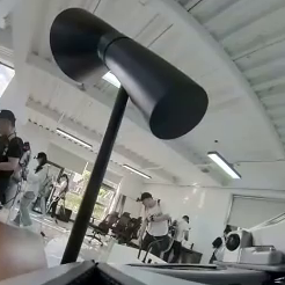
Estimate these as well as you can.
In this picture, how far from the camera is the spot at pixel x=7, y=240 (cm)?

Approximately 51.2 centimetres

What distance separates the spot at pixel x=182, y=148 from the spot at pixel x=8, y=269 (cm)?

Approximately 401.8 centimetres

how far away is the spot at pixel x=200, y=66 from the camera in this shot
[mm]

Approximately 2181 millimetres

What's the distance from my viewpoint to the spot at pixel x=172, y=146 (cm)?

Approximately 394.0 centimetres

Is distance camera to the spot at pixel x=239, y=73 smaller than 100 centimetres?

Nope

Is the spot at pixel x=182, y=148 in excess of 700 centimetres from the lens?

Nope

